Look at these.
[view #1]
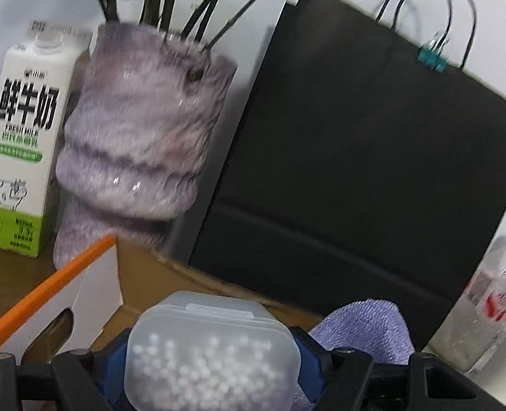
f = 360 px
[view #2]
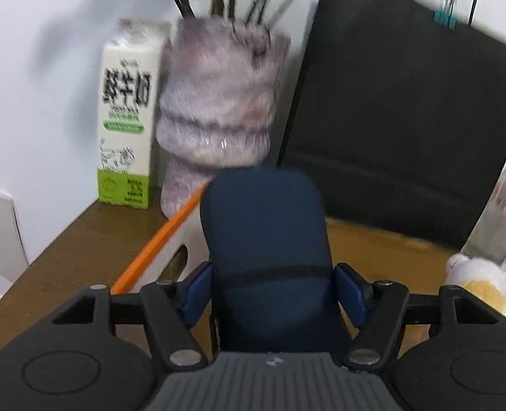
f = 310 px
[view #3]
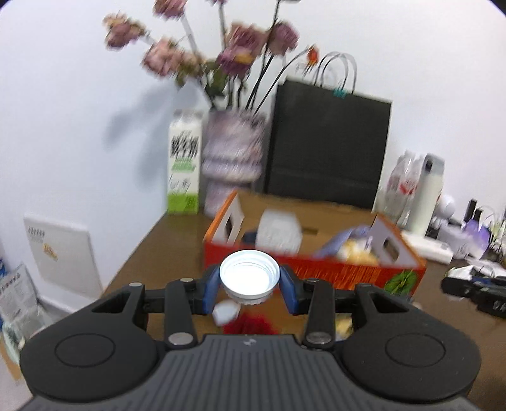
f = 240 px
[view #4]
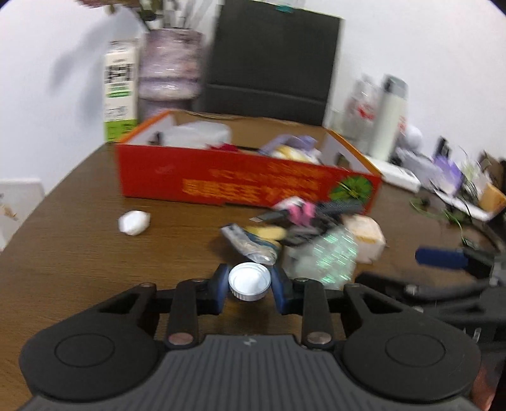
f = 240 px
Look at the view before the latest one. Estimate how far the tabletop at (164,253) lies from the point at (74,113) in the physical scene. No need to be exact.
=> Best guess: 58 cm.
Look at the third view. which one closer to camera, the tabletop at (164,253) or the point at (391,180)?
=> That would be the tabletop at (164,253).
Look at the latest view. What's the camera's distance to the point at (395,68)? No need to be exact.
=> It's about 50 cm away.
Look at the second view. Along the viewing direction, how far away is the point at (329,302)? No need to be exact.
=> The point at (329,302) sits about 13 cm away.
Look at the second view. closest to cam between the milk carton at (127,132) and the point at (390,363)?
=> The point at (390,363) sits closer.
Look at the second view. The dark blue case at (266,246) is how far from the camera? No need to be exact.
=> I'd estimate 13 cm.
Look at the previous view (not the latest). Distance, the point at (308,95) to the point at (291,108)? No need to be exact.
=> Just about 5 cm.
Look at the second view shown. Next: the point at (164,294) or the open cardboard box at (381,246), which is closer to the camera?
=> The point at (164,294) is in front.
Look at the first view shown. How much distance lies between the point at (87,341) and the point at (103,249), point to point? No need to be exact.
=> My estimate is 7 cm.
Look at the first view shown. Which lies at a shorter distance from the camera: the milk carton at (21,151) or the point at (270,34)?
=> The milk carton at (21,151) is closer.
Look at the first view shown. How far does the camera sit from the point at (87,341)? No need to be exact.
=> Its depth is about 24 cm.
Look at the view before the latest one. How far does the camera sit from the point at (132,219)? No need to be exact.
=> The depth is 66 cm.
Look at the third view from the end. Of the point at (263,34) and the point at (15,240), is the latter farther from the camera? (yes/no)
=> Yes.
